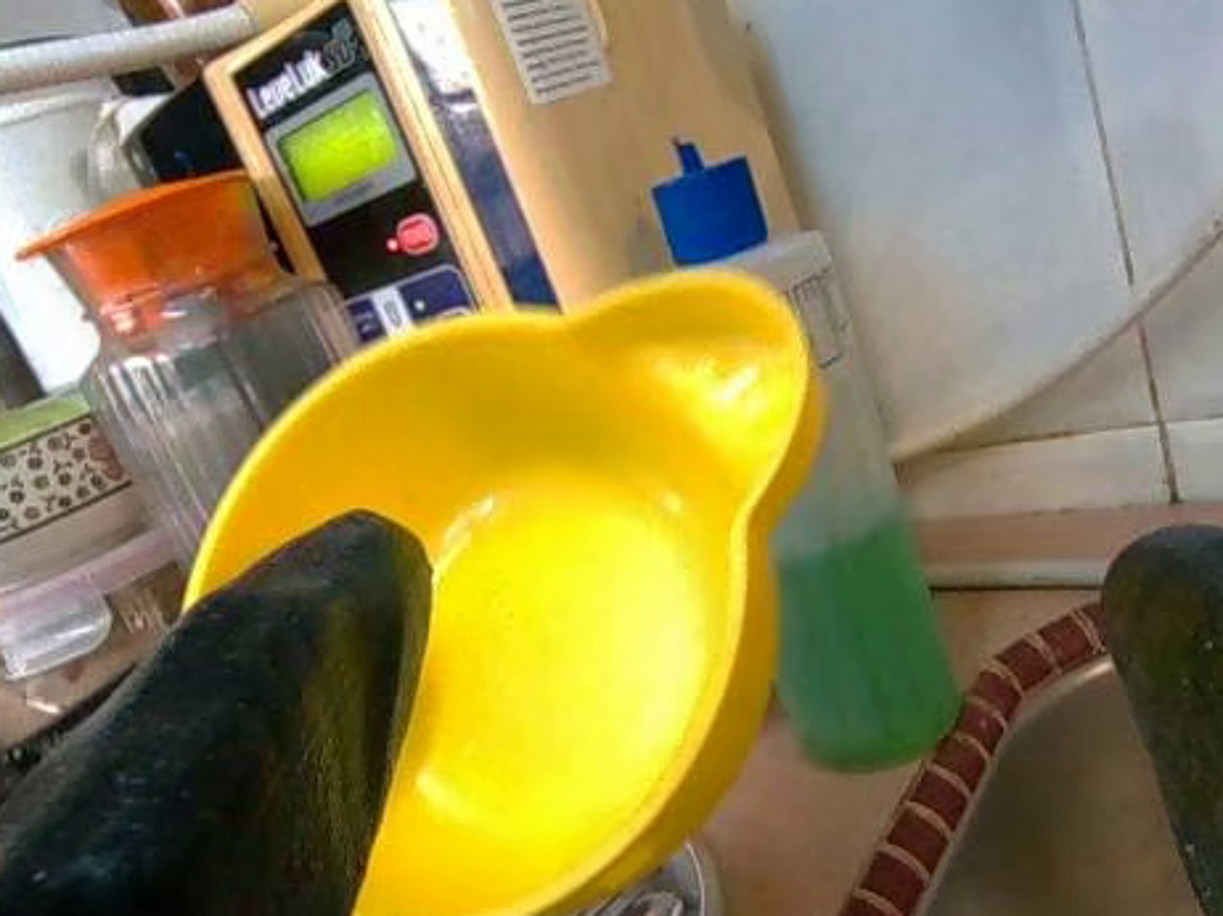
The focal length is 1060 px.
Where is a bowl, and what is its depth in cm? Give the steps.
Pixel: (591, 467)
Opposite edges: (425, 329), (683, 840)
Size in the image = sqrt((683 - 425)^2 + (840 - 329)^2) = 572 px
True size: about 10.5 cm
Depth = focal length * true size / size in the image = 1060 * 10.5 / 572 = 19.5 cm
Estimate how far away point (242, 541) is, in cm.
20.3
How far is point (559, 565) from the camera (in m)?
0.217
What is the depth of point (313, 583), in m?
0.082
